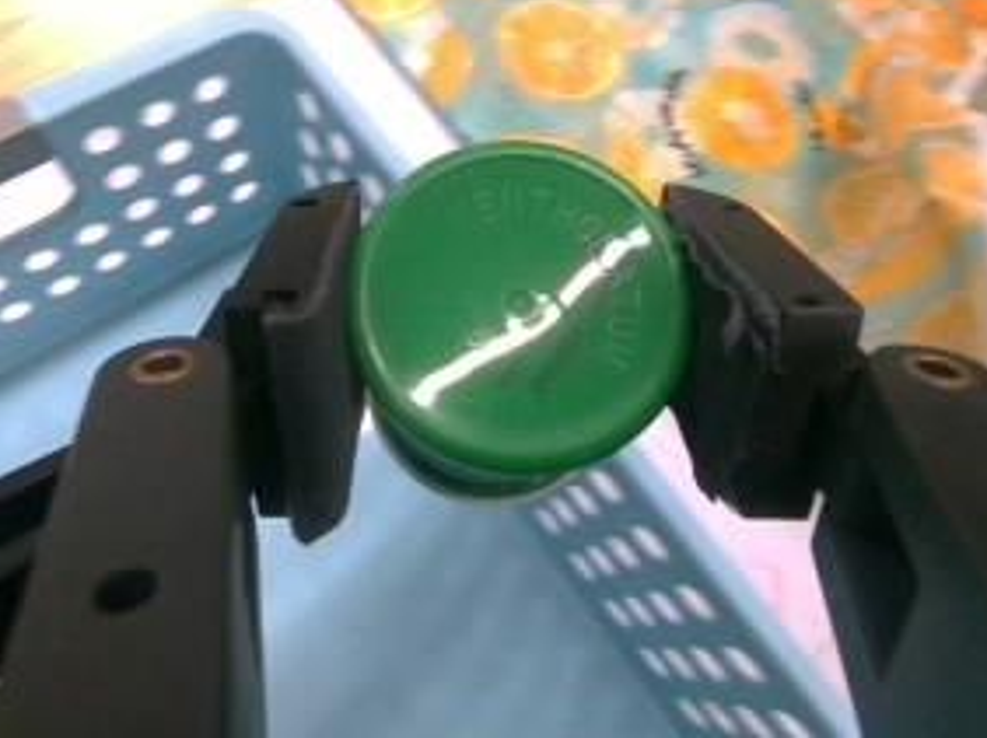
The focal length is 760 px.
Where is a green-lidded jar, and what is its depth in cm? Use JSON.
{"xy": [516, 274], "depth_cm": 8.3}
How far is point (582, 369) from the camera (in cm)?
8.0
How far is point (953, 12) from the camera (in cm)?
29.8
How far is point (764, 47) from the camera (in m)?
0.307
